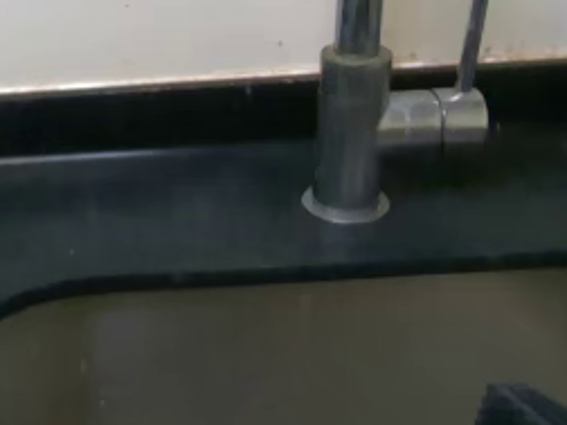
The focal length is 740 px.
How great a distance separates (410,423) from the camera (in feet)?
1.48

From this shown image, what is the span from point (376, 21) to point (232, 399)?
0.22m

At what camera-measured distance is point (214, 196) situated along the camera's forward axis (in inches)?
17.54

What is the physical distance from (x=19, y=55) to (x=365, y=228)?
241mm

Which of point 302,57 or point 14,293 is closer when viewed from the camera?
point 14,293

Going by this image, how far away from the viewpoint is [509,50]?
526mm

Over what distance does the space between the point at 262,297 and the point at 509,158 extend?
0.20 meters

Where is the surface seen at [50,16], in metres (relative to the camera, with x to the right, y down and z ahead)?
(-0.147, -0.125, 0.445)

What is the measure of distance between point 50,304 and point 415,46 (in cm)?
29.6

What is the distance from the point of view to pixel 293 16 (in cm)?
47.7

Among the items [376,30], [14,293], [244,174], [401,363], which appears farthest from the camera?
[244,174]

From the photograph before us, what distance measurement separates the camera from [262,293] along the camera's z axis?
1.306 ft

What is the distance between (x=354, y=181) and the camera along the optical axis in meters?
0.42

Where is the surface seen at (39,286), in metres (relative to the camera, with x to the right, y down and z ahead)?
(-0.125, 0.039, 0.368)

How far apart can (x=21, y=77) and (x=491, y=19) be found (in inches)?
12.24

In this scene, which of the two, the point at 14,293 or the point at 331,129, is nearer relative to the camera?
the point at 14,293

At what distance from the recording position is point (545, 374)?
0.45 metres

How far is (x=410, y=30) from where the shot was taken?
50.7 cm

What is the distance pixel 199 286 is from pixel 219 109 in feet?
0.46

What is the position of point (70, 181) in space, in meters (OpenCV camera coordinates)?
(-0.134, -0.019, 0.454)

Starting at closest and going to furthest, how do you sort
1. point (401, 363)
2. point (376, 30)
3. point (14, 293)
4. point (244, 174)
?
1. point (14, 293)
2. point (376, 30)
3. point (401, 363)
4. point (244, 174)

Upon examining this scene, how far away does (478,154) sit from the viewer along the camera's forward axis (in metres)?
0.51

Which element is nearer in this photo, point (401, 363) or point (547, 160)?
point (401, 363)
